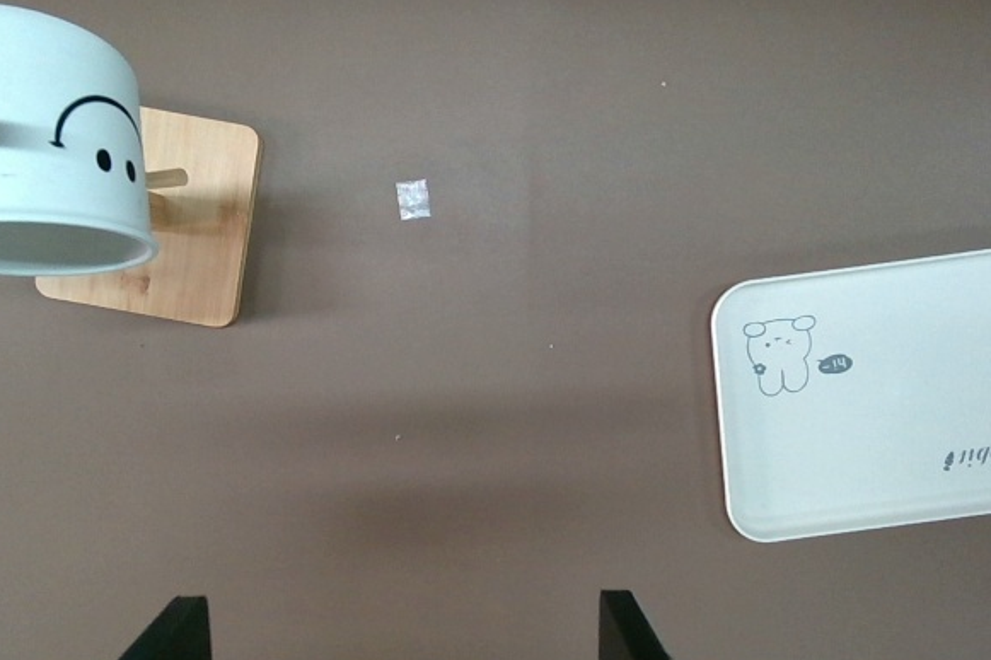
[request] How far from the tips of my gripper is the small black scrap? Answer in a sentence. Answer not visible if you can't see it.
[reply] not visible
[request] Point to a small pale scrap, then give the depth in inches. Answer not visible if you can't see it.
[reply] (411,198), 20.8 inches
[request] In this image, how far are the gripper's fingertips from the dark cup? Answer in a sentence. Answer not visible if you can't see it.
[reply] not visible
